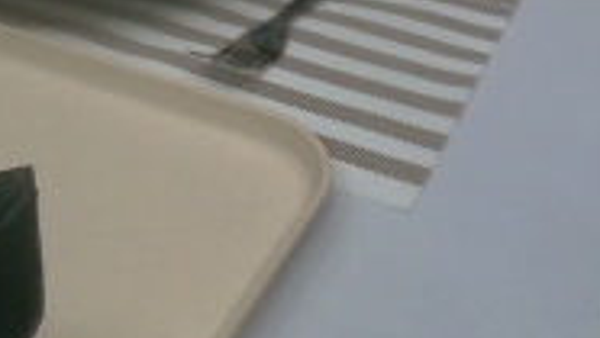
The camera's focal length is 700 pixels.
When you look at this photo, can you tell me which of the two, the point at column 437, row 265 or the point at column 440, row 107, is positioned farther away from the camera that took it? the point at column 440, row 107
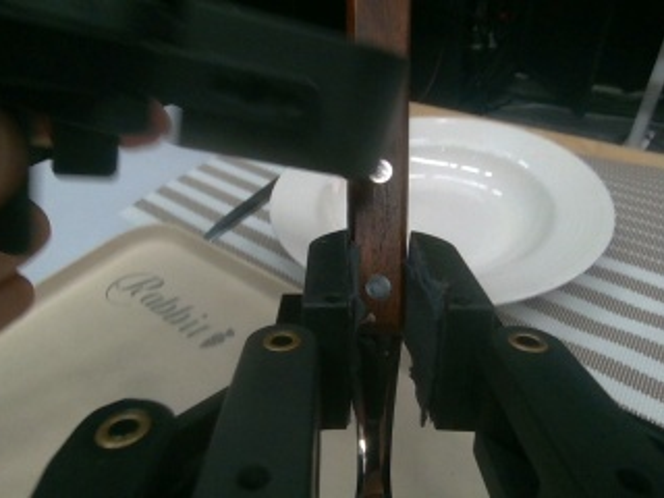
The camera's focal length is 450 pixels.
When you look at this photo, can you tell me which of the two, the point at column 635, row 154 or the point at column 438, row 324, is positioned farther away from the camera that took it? the point at column 635, row 154
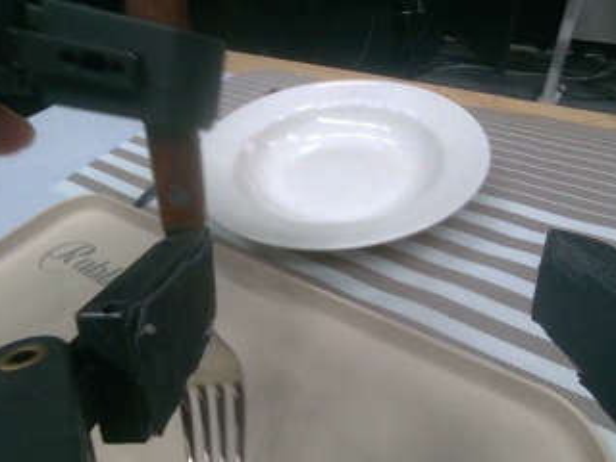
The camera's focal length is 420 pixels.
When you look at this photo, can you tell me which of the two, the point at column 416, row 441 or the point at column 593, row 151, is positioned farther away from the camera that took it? the point at column 593, row 151
